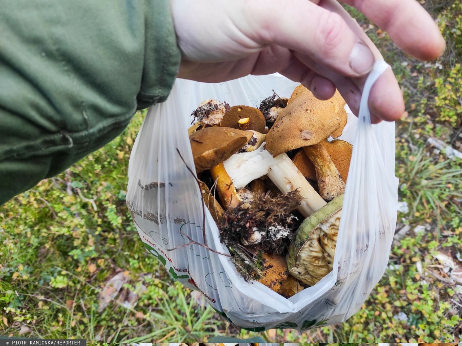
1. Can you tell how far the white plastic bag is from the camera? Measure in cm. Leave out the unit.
35.9
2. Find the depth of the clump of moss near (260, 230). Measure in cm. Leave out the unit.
34.6
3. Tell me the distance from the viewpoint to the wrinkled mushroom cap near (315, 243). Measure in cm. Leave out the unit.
34.2
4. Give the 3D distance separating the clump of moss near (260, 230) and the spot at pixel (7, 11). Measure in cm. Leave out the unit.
23.1
